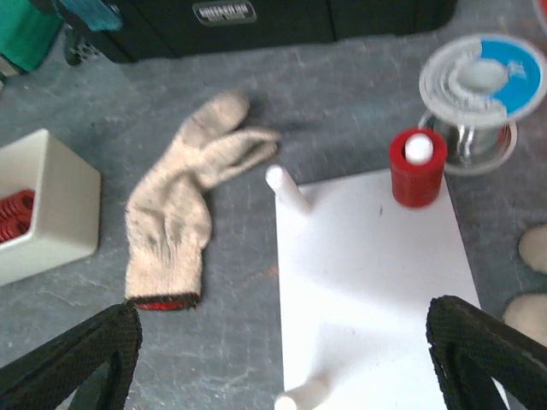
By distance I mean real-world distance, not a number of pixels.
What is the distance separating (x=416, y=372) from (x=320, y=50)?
275 millimetres

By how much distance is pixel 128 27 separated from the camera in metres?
0.341

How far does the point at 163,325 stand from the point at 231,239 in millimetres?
86

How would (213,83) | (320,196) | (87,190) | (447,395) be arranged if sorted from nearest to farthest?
(447,395)
(320,196)
(87,190)
(213,83)

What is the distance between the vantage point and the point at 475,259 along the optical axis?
0.208 metres

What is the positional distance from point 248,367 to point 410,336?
4.35 inches

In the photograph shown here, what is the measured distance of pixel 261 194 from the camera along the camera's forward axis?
10.98 inches

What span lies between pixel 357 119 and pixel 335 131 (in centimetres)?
2.0

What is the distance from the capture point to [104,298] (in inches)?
11.52

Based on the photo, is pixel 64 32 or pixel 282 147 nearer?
pixel 282 147

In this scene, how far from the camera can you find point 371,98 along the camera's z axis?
10.93 inches

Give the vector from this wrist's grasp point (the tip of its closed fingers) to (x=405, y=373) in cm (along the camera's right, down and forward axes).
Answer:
(7.5, 6.3, 9.0)

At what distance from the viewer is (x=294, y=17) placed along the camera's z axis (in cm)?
28.8

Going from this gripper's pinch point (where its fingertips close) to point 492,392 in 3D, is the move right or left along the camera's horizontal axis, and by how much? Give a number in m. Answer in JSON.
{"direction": "right", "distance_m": 0.051}

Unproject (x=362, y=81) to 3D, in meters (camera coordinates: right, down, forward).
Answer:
(0.079, -0.106, 0.286)

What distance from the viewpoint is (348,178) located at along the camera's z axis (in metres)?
0.240

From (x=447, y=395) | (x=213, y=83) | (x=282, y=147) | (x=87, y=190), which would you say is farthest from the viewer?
(x=213, y=83)

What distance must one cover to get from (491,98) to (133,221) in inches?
10.26

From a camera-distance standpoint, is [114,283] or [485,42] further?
[114,283]

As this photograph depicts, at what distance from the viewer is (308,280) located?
0.733ft

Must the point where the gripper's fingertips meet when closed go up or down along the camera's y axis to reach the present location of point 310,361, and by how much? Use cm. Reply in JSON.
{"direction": "down", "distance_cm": 6.5}

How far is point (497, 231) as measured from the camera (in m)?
0.210

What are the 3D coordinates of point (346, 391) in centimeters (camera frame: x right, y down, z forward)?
(4.4, 11.0, 19.2)

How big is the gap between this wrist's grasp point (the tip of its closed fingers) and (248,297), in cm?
15.8

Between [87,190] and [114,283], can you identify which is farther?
[87,190]

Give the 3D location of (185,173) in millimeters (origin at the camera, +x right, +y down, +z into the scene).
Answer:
(-68, -24, 264)
